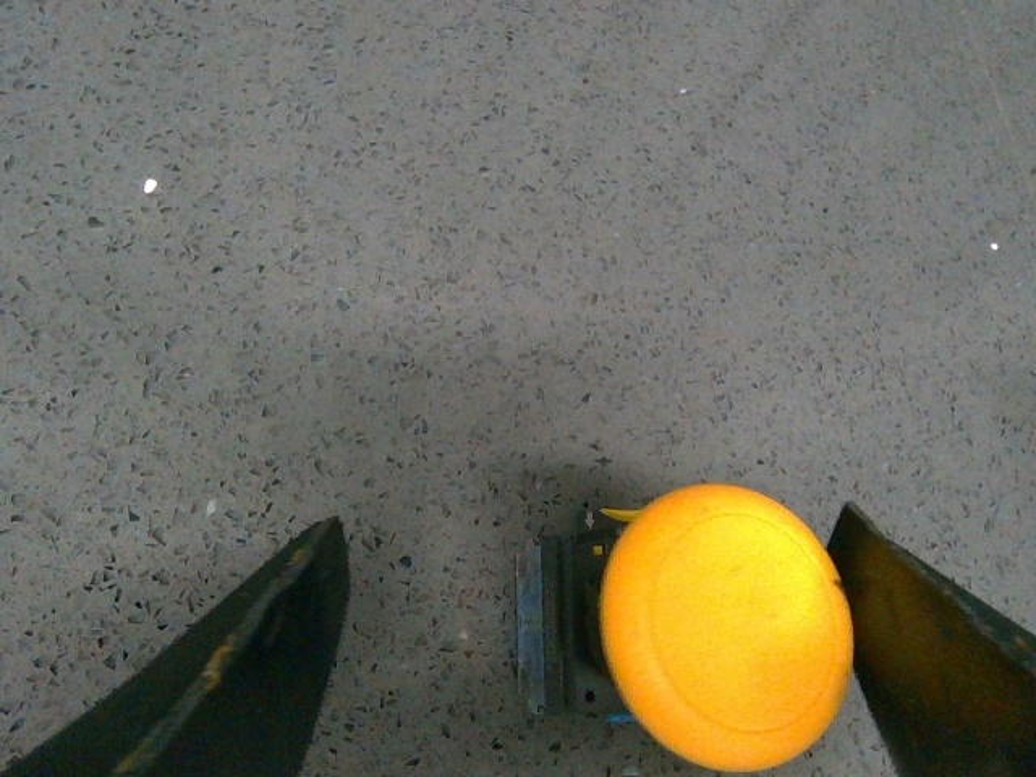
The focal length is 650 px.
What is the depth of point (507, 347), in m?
0.183
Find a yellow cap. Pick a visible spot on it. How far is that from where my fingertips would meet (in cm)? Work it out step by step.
Where the fingertips would meet: pixel (583, 515), depth ≈ 10.2 cm
Yellow cap: pixel (729, 627), depth ≈ 8.3 cm
Forward = object depth - fingertip depth = 8.3 - 10.2 = -1.9 cm
Right of the fingertips ≈ 1.7 cm
Down from the fingertips ≈ 1.1 cm
Straight-line distance = sqrt(forward^2 + right^2 + down^2) = sqrt((-1.9)^2 + 1.7^2 + 1.1^2) = 2.8 cm
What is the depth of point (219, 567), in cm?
14.4
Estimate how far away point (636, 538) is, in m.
0.089
